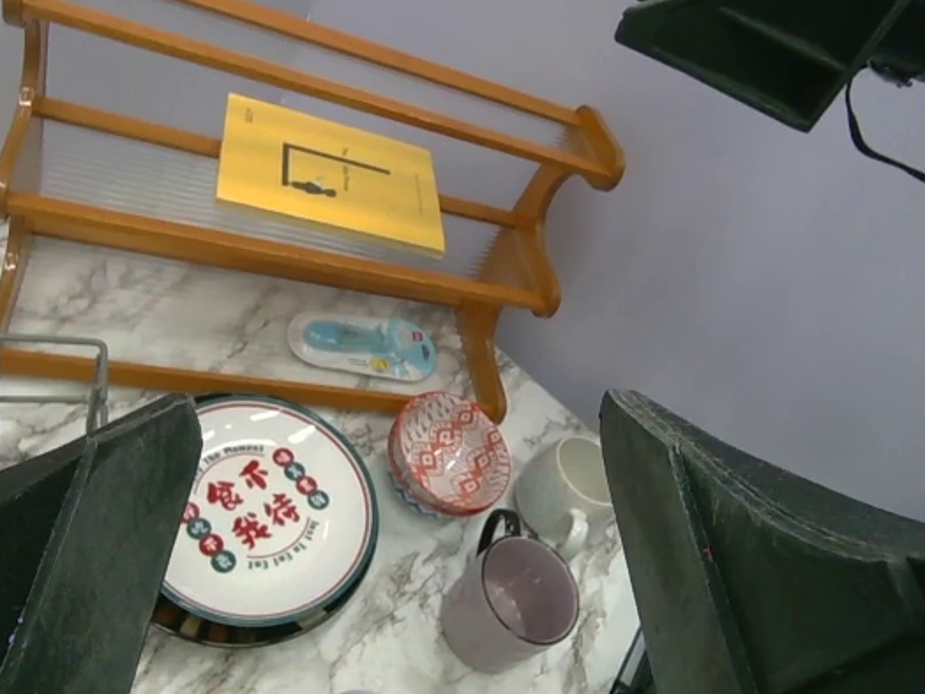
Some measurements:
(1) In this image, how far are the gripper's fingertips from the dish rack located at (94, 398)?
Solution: The fingertips are 342 millimeters from the dish rack located at (94, 398).
